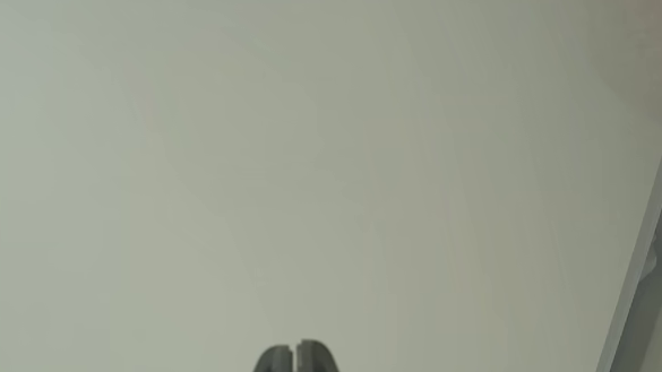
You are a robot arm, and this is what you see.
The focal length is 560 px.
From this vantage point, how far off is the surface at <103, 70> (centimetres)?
67.2 cm.
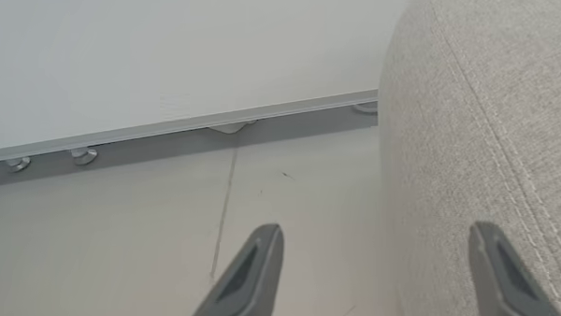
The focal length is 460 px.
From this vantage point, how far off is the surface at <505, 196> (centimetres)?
15.8 cm.
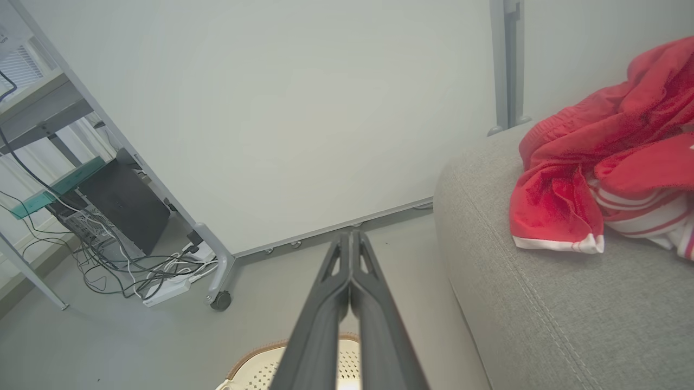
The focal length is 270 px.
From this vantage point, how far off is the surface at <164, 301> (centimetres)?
104.6 cm.
